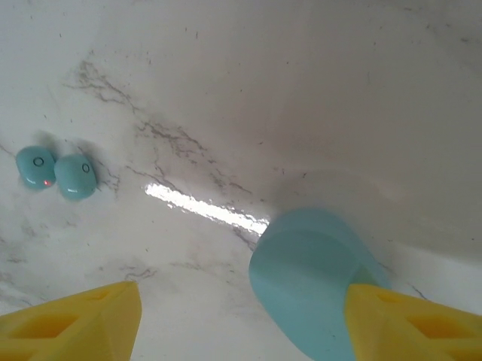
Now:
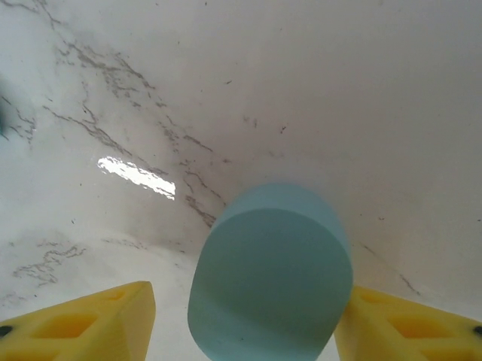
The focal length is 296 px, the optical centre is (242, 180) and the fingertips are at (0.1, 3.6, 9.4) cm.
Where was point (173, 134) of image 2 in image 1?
[221, 182]
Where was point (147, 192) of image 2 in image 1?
[204, 226]
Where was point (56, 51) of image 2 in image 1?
[135, 128]
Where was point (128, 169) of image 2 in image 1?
[188, 209]
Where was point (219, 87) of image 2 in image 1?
[254, 147]
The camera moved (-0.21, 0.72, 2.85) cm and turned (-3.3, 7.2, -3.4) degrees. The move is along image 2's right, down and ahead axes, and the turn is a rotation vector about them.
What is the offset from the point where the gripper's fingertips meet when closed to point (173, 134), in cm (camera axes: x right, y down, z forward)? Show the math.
Match in image 1: (221, 182)
Lens distortion: small
Corrected for the turn = (221, 182) rotated by (3.3, -7.2, 3.4) degrees = (183, 162)
Parallax in y = 162 - 134 = 28 px
Pixels from centre = 162 - 180 = -18 px
Depth = (focal length · move down - pixels from centre · move ahead) / parallax = (296 · 0.72 - (-18) · 2.85) / 28 = (213.12 - (-51.3)) / 28 = 264.42 / 28 = 9.4 cm
Right of the camera = (x - centre x) · depth / focal length = (173 - 242) · 9.4 / 296 = -2.2 cm
Down from the camera = (y - centre y) · depth / focal length = (134 - 180) · 9.4 / 296 = -1.5 cm
From the fingertips = (right, down, depth) - fingertips = (-2.2, -1.5, 9.4) - (0.1, 3.6, 9.4) = (-2.3, -5.1, 0.0) cm
If I closed now, would that point be between the fingertips? no
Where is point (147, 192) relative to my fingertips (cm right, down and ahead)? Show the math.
Match in image 1: (204, 226)
Lens distortion: small
Corrected for the turn = (204, 226) rotated by (3.3, -7.2, 3.4) degrees = (164, 206)
Parallax in x = 164 - 147 = 17 px
Pixels from centre = 164 - 242 = -78 px
Depth = (focal length · move right - pixels from centre · move ahead) / parallax = (296 · (-0.21) - (-78) · 2.85) / 17 = (-62.16 - (-222.3)) / 17 = 160.14 / 17 = 9.4 cm
Right of the camera = (x - centre x) · depth / focal length = (147 - 242) · 9.4 / 296 = -3.0 cm
Down from the camera = (y - centre y) · depth / focal length = (192 - 180) · 9.4 / 296 = 0.4 cm
From the fingertips = (right, down, depth) - fingertips = (-3.0, 0.4, 9.4) - (0.1, 3.6, 9.4) = (-3.1, -3.2, 0.0) cm
If I closed now, would that point be between the fingertips? no
